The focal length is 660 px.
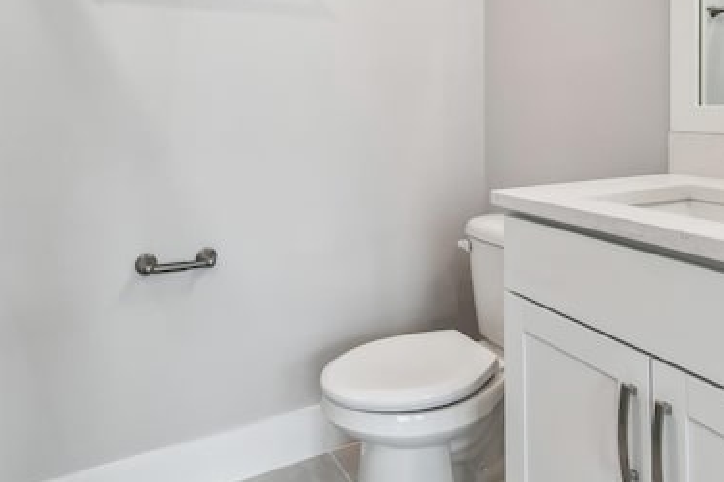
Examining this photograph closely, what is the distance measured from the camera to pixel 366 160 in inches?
77.8

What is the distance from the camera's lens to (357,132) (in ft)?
6.39

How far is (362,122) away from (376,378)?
2.56ft

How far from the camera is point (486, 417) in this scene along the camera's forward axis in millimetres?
1543

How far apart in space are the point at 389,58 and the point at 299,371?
0.97m

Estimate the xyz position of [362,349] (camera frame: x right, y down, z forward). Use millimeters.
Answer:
(5, 280, 1741)

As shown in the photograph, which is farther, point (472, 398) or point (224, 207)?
point (224, 207)

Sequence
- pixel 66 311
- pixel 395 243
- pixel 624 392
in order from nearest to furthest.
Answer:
pixel 624 392 → pixel 66 311 → pixel 395 243

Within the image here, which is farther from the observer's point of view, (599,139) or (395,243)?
(395,243)

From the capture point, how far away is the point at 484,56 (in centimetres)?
212

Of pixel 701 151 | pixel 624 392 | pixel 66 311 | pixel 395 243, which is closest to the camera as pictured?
pixel 624 392

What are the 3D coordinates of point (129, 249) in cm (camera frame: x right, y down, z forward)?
(-59, 2, 171)

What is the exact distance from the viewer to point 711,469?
0.82 m

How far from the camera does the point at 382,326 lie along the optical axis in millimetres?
2083

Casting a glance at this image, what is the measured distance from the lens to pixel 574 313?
1029 millimetres

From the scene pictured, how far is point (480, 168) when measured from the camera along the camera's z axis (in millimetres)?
2176

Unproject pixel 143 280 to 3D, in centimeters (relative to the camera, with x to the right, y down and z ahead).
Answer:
(-56, 10, 173)

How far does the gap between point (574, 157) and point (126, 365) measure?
131cm

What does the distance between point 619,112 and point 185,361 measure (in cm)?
131

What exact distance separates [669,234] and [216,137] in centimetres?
125

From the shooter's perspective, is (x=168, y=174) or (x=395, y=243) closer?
(x=168, y=174)

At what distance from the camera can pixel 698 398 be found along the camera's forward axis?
0.83 meters

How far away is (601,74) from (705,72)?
307 millimetres
